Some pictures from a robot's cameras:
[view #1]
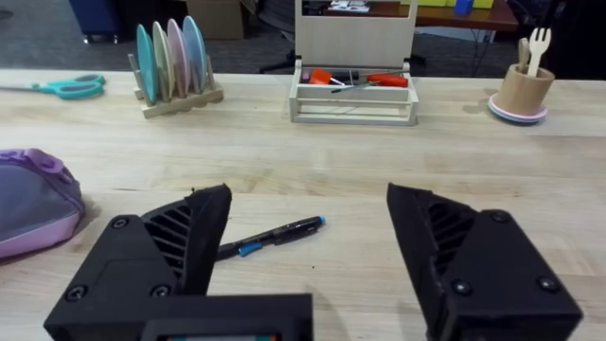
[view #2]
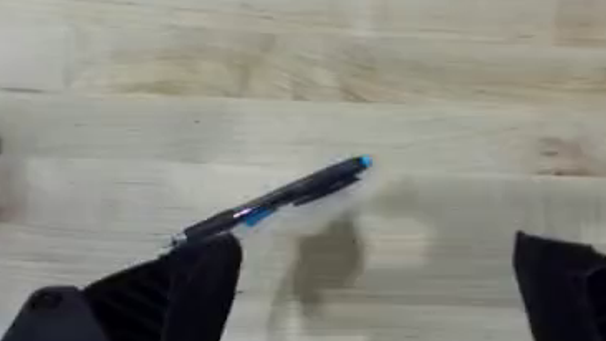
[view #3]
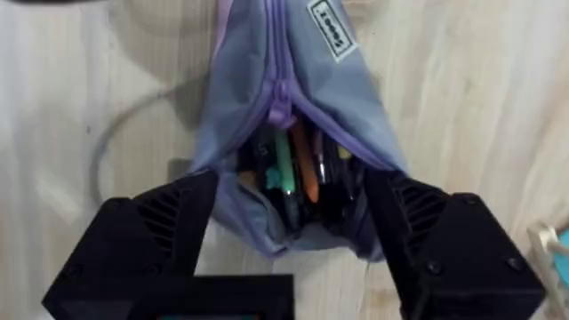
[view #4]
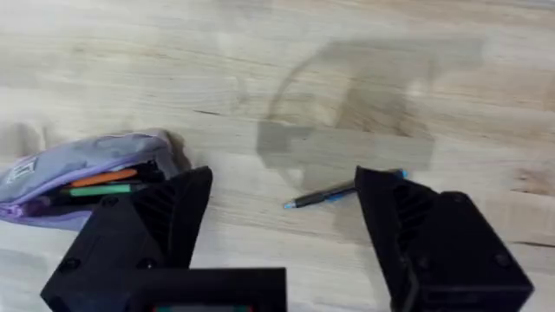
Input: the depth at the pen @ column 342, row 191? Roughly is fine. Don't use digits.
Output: three hundred sixty-nine millimetres
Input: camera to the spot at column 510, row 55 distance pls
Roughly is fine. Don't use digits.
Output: three hundred twenty-eight millimetres
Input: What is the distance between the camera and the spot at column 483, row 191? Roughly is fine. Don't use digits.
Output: three hundred fifty-five millimetres
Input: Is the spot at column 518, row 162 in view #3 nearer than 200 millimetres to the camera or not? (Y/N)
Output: N
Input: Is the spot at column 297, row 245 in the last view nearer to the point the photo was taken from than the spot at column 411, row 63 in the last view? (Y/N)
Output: N
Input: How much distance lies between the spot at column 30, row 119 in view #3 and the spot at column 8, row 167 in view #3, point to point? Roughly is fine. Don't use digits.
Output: forty-three millimetres
